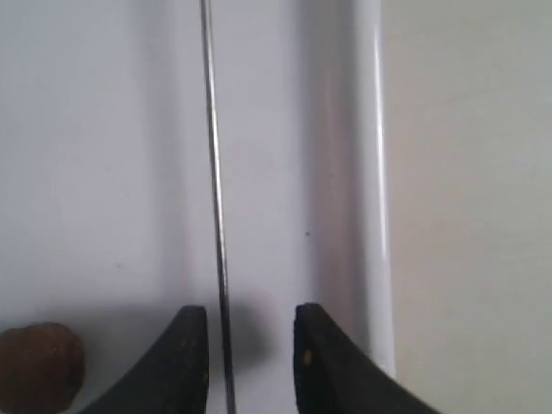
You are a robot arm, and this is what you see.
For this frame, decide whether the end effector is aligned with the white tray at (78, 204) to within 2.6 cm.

no

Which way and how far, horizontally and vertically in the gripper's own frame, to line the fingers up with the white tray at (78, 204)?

left: 4.7 cm; up: 3.0 cm

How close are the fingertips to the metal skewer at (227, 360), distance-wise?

approximately 1.7 cm

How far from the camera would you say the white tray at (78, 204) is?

approximately 12.8 cm

